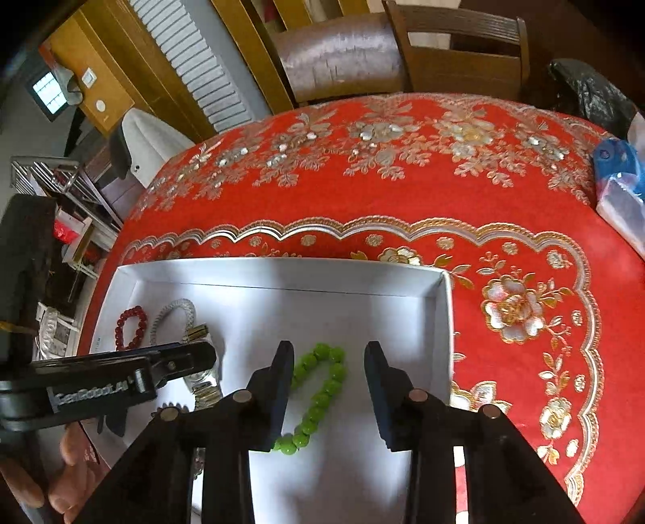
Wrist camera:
Relative to the camera, the surface at 436,204 sits at a depth of 17.4 cm.
Measured from the camera, the closer of the surface at 138,231 and the surface at 246,365 is the surface at 246,365.
Depth-wise, of the surface at 336,115 and the surface at 498,328, the nearer is the surface at 498,328.
The distance between the camera and the surface at 374,86 comes out to 54.4 cm.
From where the picture was taken, the surface at 154,133 is about 50.8 cm away.
The distance from the surface at 374,86 to the surface at 246,365 is 77.4 cm.
Between the surface at 498,328 and the surface at 154,133, the distance is 87.5 cm.
